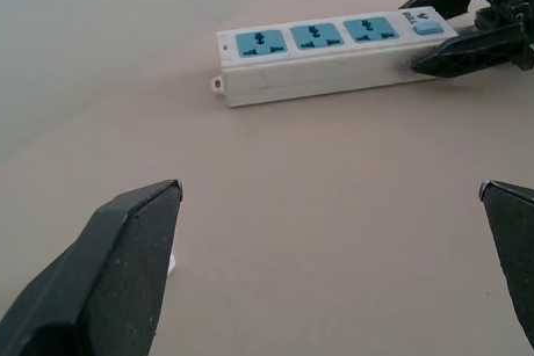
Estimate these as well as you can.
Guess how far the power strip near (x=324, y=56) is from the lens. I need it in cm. 32.4 centimetres
